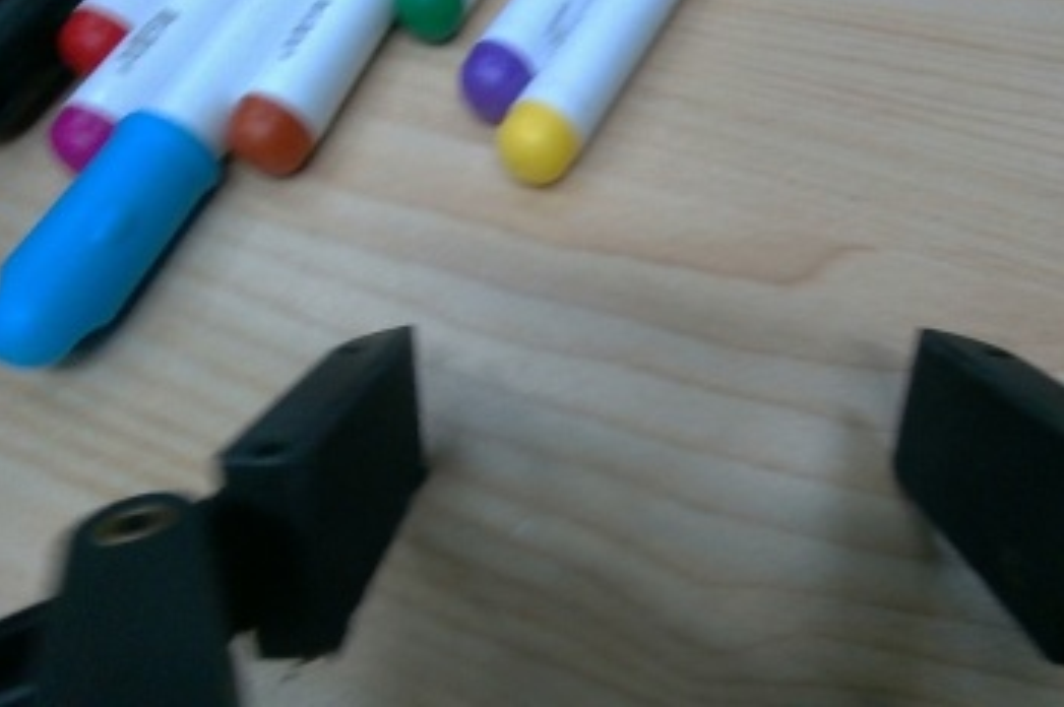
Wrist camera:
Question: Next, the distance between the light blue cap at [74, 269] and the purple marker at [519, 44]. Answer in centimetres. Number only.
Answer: 9.0

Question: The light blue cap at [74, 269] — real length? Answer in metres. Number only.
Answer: 0.050

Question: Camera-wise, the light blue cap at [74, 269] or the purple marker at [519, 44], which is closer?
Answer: light blue cap

